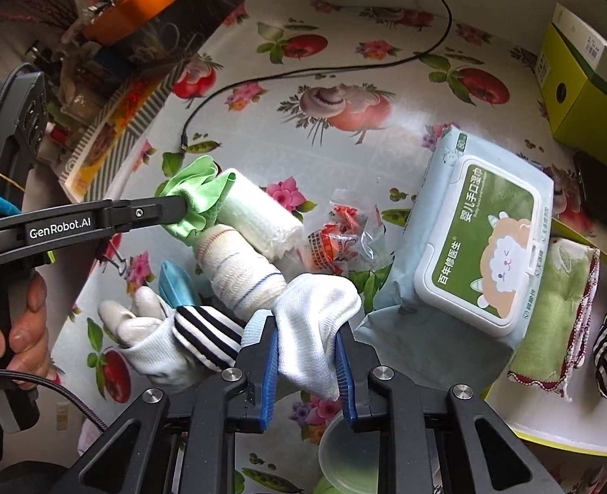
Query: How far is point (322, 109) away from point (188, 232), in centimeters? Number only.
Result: 18.2
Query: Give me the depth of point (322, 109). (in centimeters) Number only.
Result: 24.7
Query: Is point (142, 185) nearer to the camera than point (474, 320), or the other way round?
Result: point (474, 320)
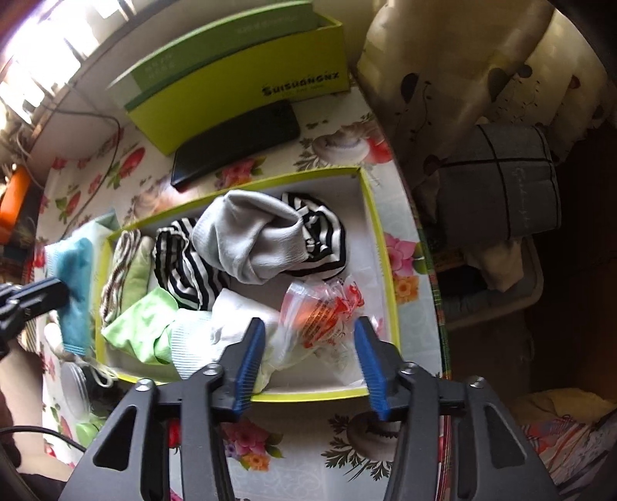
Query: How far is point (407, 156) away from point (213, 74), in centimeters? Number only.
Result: 28.9
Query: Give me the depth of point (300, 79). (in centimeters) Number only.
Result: 21.8
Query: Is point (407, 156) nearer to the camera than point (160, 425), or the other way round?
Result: point (160, 425)
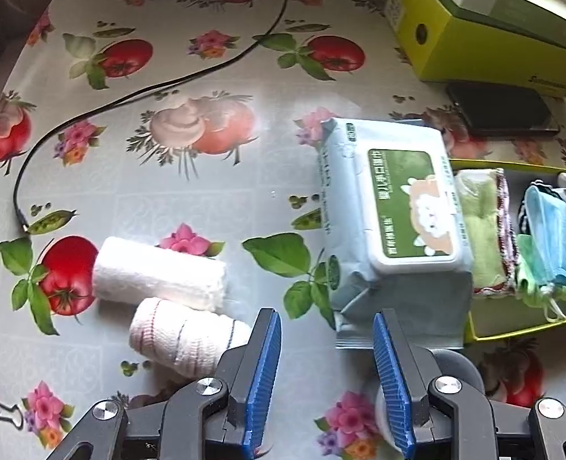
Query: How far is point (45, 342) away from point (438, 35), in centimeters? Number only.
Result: 46.2
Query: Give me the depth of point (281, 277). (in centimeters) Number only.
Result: 25.9
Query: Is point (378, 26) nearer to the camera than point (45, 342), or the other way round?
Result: point (45, 342)
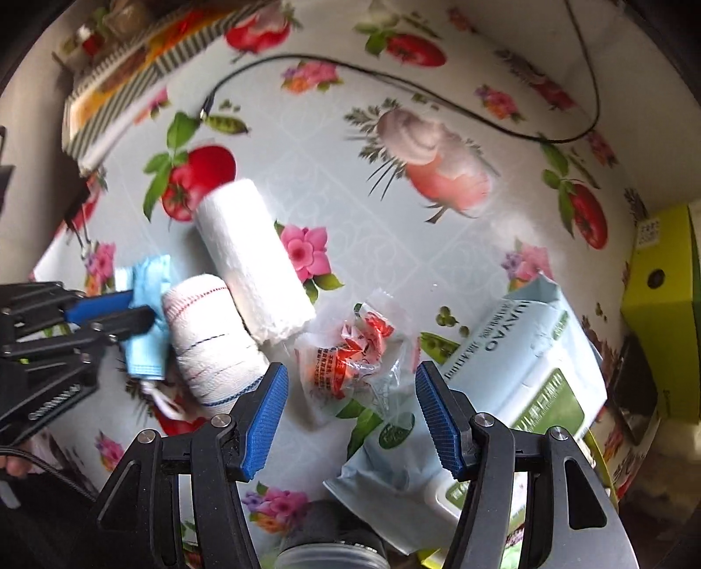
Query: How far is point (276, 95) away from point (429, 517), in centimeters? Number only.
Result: 30.8
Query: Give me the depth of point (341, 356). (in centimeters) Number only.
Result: 13.0
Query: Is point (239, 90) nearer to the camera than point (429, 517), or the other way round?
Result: point (429, 517)
